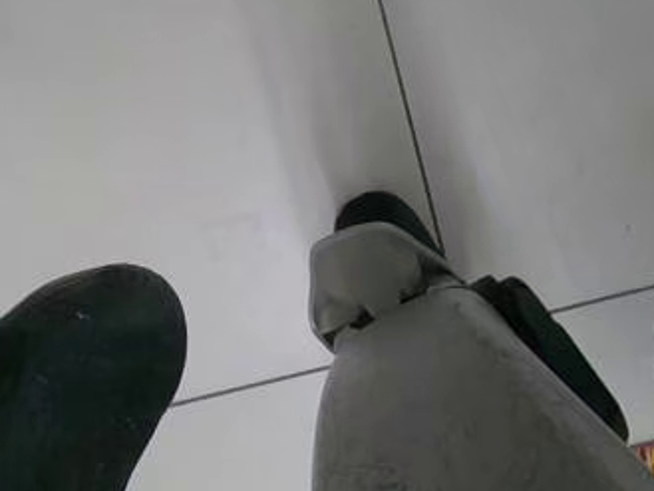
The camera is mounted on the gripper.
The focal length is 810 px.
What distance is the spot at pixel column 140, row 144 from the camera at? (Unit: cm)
Around 60.9 centimeters.
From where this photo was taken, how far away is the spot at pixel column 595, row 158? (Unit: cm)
59.4 centimeters from the camera.
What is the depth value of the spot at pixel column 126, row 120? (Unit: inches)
Estimated at 23.9 inches.
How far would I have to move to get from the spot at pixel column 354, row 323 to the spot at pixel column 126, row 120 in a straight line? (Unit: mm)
The distance is about 352 millimeters.
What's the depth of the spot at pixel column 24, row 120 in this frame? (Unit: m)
Looks like 0.611 meters.
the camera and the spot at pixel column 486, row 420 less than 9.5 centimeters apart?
Nope
